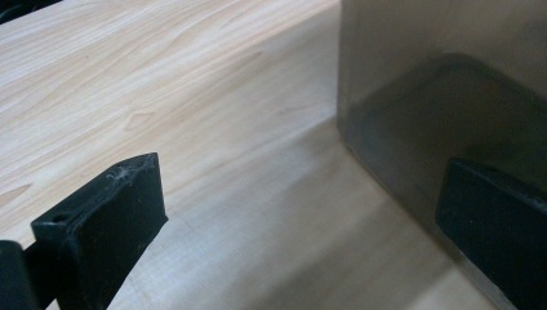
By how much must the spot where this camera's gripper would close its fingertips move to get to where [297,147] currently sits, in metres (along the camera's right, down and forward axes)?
(0.005, -0.012, 0.059)

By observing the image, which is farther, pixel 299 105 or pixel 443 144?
pixel 299 105

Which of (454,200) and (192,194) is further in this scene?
(192,194)

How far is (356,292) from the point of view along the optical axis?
0.131 m

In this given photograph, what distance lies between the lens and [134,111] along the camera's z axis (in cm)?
19.7

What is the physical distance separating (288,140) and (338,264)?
0.254 ft

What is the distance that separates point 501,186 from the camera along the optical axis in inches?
2.61

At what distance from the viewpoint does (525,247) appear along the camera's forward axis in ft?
0.205

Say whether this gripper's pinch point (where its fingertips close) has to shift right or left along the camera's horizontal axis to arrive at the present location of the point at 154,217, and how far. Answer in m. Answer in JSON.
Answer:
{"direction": "left", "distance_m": 0.044}

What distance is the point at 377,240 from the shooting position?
0.465 feet

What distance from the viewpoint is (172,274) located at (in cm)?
14.1

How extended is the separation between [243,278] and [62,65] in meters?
0.227

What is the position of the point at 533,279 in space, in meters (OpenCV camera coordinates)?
(0.057, 0.027, 0.062)

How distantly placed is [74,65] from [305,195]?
217 millimetres

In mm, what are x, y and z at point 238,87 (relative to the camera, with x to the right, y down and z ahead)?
(-26, -49, 202)

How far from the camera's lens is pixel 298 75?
20.3 cm

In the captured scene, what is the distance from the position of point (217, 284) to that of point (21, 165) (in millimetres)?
155

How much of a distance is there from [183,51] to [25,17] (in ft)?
0.584

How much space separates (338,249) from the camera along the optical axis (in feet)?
0.463

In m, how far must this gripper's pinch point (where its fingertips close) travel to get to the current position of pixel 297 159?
0.056

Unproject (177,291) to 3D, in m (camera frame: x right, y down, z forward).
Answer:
(-0.047, 0.067, 0.137)

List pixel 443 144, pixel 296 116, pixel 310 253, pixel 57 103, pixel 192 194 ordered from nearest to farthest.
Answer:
pixel 443 144 < pixel 310 253 < pixel 192 194 < pixel 296 116 < pixel 57 103

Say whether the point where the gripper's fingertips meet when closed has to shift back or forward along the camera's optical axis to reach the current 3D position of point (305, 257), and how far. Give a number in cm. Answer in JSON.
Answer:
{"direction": "forward", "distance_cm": 2.7}

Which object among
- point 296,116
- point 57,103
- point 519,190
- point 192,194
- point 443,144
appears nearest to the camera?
point 519,190

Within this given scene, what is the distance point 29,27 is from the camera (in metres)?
0.259

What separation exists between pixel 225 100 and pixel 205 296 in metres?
0.124

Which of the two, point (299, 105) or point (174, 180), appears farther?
point (299, 105)
